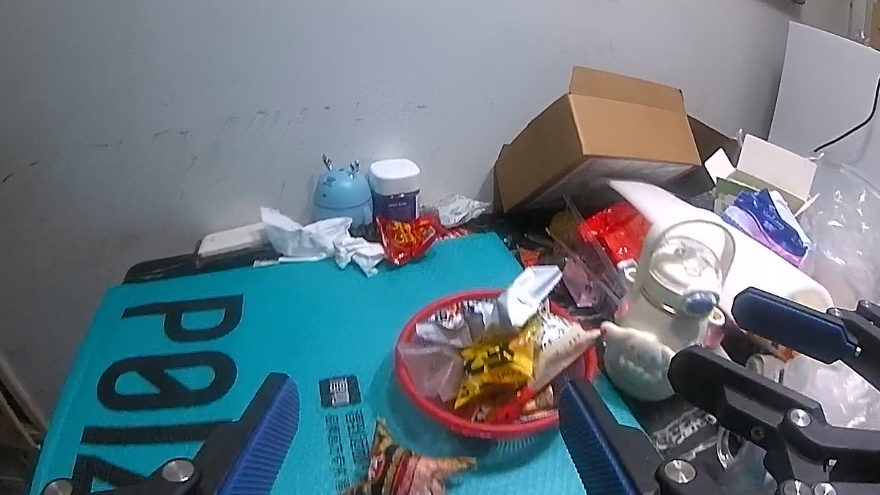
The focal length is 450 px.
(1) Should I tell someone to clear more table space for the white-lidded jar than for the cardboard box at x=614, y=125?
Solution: No
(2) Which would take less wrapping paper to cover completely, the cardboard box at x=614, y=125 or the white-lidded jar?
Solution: The white-lidded jar
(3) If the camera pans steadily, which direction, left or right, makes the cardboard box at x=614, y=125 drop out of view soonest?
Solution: Left
